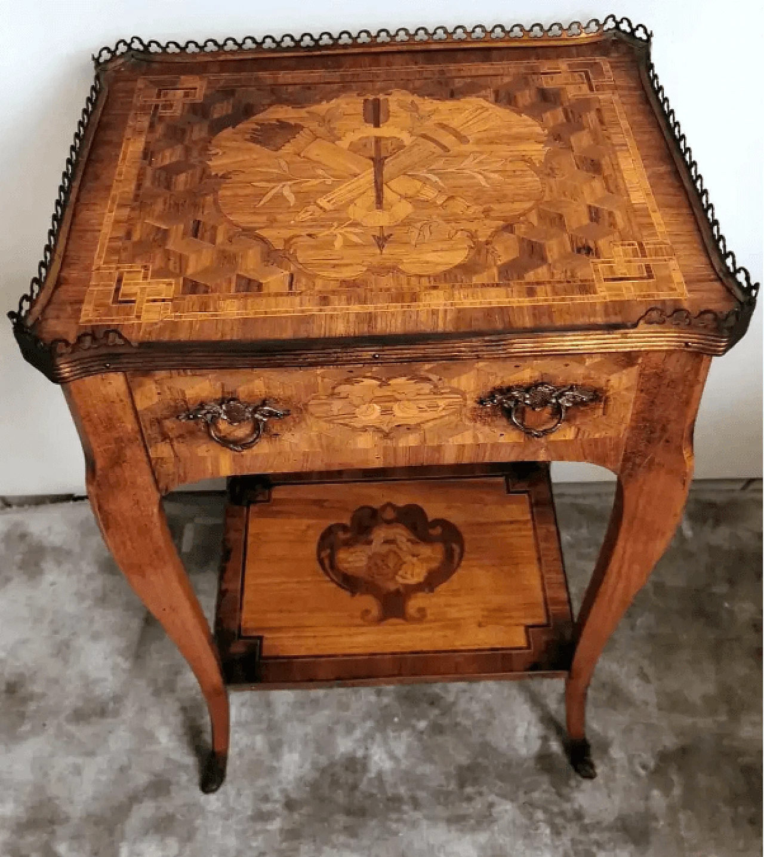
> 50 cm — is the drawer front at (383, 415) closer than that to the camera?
no
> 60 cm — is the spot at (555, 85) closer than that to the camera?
no
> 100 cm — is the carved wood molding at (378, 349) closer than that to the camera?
yes
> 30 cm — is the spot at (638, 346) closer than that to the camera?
no
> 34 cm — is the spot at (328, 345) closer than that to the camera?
no
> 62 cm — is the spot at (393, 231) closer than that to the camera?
no
